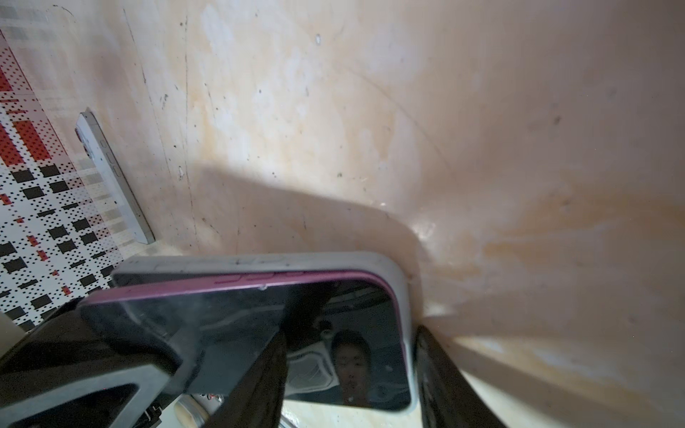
### Can you tell how far point (x=580, y=339) is from the camera? Tell me briefly.
Point (x=580, y=339) appears at a camera distance of 6 cm.

### Tell me how far into the scene point (x=247, y=121) sits, measured from the camera. Tell me briefly.
Along the camera's viewing axis, point (x=247, y=121) is 11 cm out.

### How far apart are point (x=169, y=305) and point (x=64, y=397) in real space, point to point? Tell me briefly.
The distance separating point (x=169, y=305) and point (x=64, y=397) is roughly 7 cm.

### How far away from the viewer does point (x=75, y=414) sit? Use a full sentence.
The distance between the camera and point (x=75, y=414) comes out to 12 cm.

### What is the Euclidean distance between point (x=247, y=121) and point (x=581, y=329)? Use a full sentence.
The actual distance between point (x=247, y=121) and point (x=581, y=329) is close to 13 cm.

### So which is further, point (x=581, y=329) or point (x=64, y=397)? Use a full sentence.
Measured from the camera, the farther of point (x=581, y=329) and point (x=64, y=397) is point (x=64, y=397).

### distance camera point (x=365, y=201)
Tell me briefly.
Along the camera's viewing axis, point (x=365, y=201) is 9 cm out.

